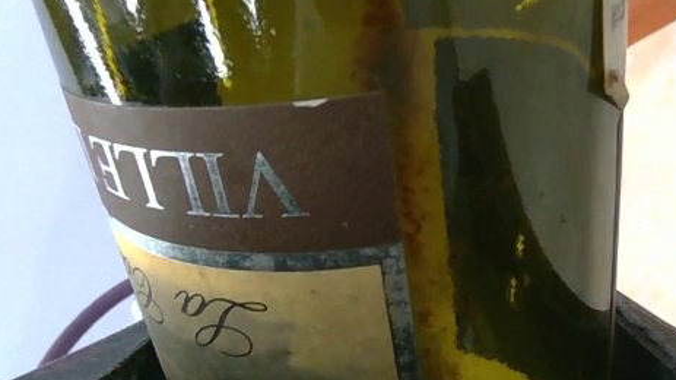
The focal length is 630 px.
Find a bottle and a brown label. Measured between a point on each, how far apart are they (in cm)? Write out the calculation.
Bottle: pixel (335, 9), depth ≈ 6.1 cm
Brown label: pixel (248, 177), depth ≈ 6.7 cm
Difference in the image plane ≈ 1.9 cm
Depth difference = 6.7 - 6.1 = 0.6 cm
Total distance = sqrt(difference in the image plane^2 + depth difference^2) = sqrt(1.9^2 + 0.6^2) = 2.0 cm
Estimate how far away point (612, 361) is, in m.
0.11
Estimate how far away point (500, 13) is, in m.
0.07
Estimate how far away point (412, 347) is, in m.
0.07
